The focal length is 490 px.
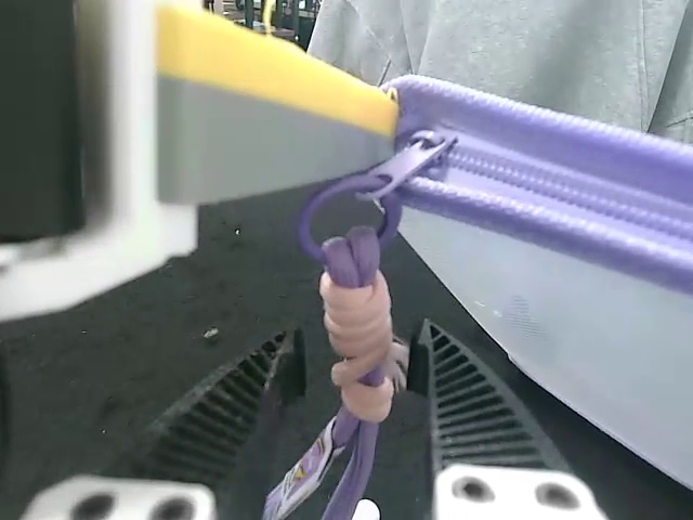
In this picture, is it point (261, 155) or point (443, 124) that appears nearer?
point (261, 155)

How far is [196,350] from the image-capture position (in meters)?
0.270

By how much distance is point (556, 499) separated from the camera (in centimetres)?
7.4

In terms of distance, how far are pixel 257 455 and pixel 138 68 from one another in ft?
0.239

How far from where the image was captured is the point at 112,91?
6.2 centimetres

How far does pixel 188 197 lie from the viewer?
72 mm

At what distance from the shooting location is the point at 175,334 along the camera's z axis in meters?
0.279

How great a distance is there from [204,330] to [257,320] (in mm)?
31

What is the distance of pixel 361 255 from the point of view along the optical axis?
115 millimetres

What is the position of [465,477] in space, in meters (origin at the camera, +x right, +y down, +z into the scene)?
(0.020, 0.034, 0.077)

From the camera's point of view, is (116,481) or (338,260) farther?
(338,260)

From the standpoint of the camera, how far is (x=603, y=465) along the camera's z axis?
0.231 metres

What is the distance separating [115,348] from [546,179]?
0.239m

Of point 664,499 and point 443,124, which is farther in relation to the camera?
point 664,499

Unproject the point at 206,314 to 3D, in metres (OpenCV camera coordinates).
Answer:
(-0.080, 0.035, 0.293)

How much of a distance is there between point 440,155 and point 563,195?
1.17 inches

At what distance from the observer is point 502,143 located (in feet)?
0.390
